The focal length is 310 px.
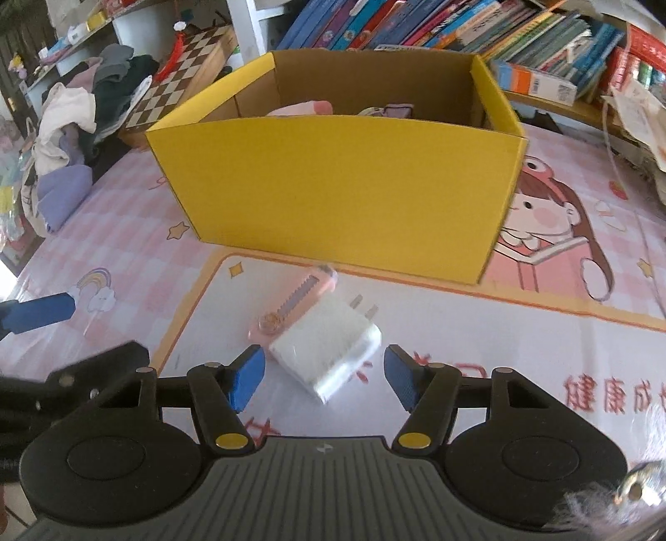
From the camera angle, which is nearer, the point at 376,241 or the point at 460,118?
the point at 376,241

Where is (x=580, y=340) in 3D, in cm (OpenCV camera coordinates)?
(18.3, 4.5, 16.2)

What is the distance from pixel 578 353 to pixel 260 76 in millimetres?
388

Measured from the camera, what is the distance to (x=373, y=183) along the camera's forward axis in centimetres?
16.1

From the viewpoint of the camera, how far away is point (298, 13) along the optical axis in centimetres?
43.1

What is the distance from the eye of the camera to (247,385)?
0.109 meters

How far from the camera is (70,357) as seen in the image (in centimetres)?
20.7

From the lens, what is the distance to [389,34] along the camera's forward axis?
0.396m

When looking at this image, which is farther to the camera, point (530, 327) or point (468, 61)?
point (468, 61)

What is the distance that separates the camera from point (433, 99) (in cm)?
28.0

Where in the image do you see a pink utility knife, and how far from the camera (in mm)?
[291,308], 191 mm

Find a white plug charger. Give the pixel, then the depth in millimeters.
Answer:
(329, 354), 161 millimeters

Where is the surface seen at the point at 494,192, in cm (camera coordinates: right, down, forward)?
(8.9, -4.4, 13.9)

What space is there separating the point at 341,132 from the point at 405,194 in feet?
0.158

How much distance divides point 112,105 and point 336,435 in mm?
639

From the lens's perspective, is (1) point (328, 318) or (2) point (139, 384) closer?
(2) point (139, 384)

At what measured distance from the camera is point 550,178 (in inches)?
10.63

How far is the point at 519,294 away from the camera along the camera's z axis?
0.634 feet

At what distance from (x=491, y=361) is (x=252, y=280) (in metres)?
0.178
